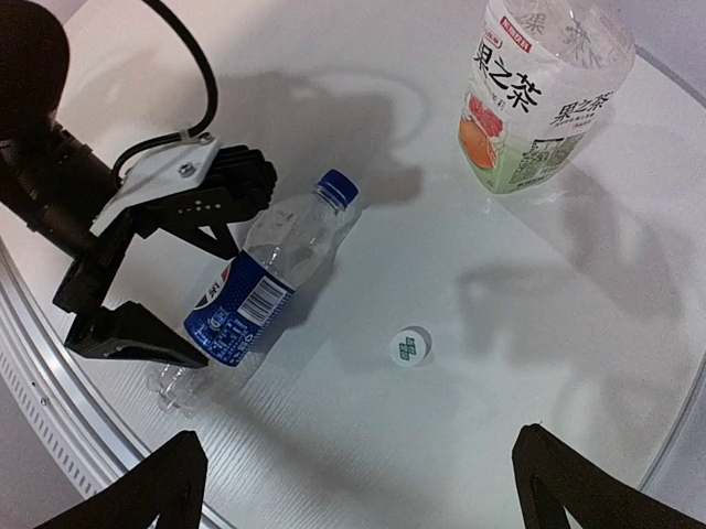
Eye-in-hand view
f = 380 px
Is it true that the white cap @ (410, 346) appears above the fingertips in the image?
Yes.
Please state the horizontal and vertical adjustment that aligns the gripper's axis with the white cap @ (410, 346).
You'd move 0.043m to the right and 0.092m down.
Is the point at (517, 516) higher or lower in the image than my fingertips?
In the image, the point at (517, 516) appears lower than the fingertips.
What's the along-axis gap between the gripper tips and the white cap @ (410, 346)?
I'd say 0.171m.
